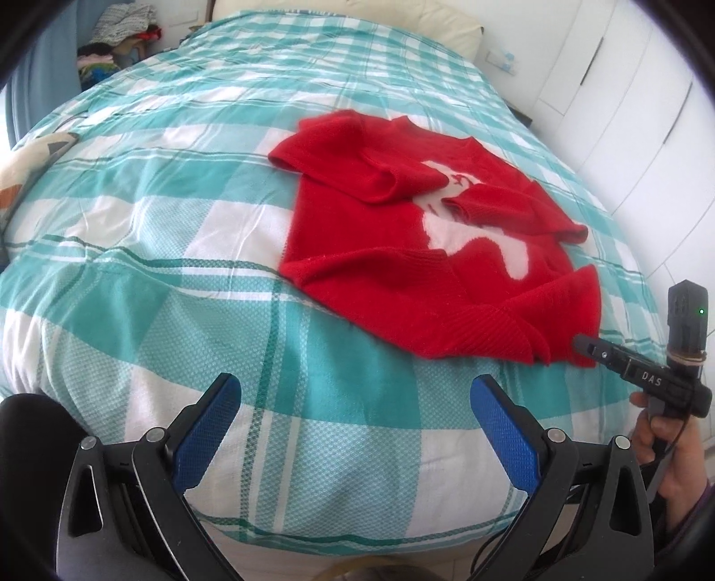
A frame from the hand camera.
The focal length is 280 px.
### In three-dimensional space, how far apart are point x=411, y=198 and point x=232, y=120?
Approximately 28.4 cm.

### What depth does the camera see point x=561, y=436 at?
Approximately 6.0 cm.

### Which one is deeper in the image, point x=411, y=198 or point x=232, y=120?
Point x=232, y=120.

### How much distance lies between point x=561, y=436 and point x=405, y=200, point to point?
Approximately 24.2 cm.

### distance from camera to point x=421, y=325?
Approximately 16.6 cm.

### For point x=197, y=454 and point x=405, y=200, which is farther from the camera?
Point x=405, y=200.

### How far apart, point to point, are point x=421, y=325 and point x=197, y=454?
Approximately 13.8 cm.

